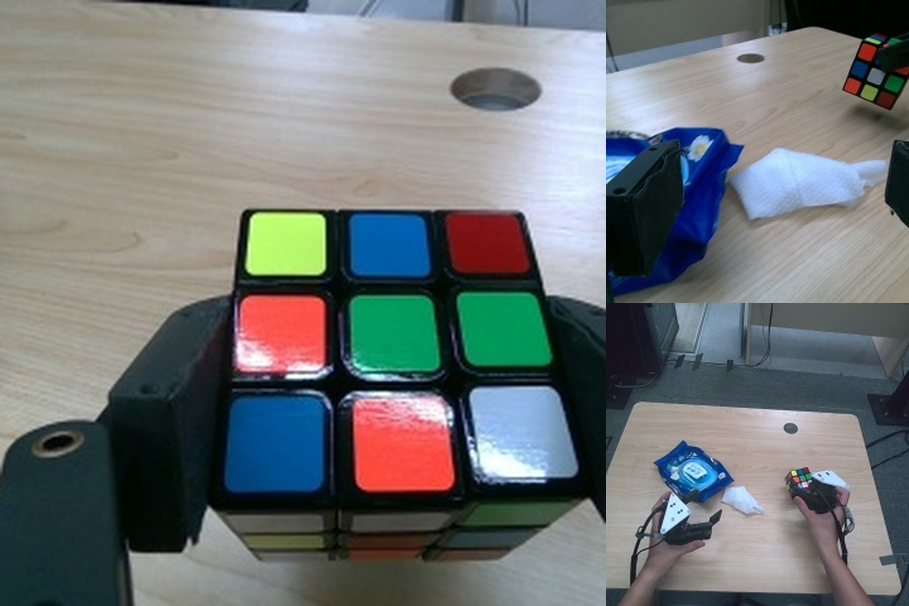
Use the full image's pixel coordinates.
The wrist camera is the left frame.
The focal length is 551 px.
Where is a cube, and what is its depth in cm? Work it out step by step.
Location: (389, 334)
Opposite edges: (228, 384), (563, 384)
Size in pixels = 563 - 228 = 335 px
Actual size ~ 5.2 cm
Distance from the camera = focal length * actual size / size in pixels = 551 * 5.2 / 335 = 8.6 cm
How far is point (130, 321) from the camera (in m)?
0.213
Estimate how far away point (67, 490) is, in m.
0.056
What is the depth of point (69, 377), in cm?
19.7
